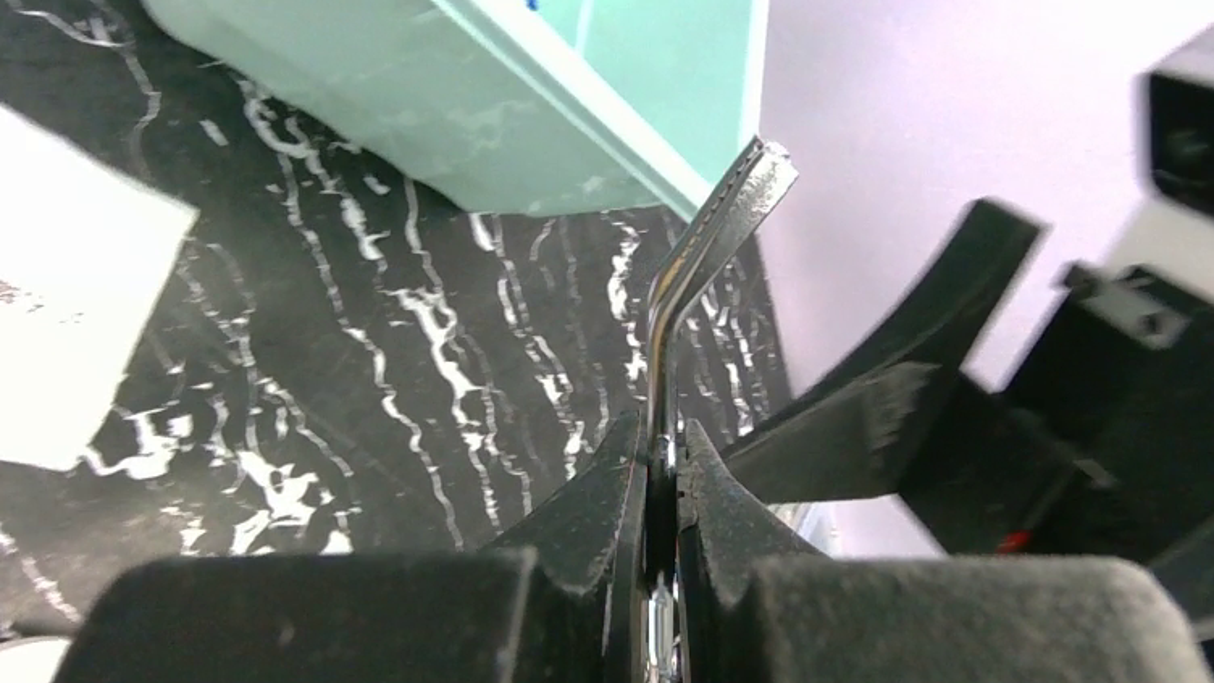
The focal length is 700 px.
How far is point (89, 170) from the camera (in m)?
0.220
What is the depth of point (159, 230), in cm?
23.6
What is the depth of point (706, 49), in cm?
33.4
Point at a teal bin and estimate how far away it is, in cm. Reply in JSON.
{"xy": [567, 107], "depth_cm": 21.4}
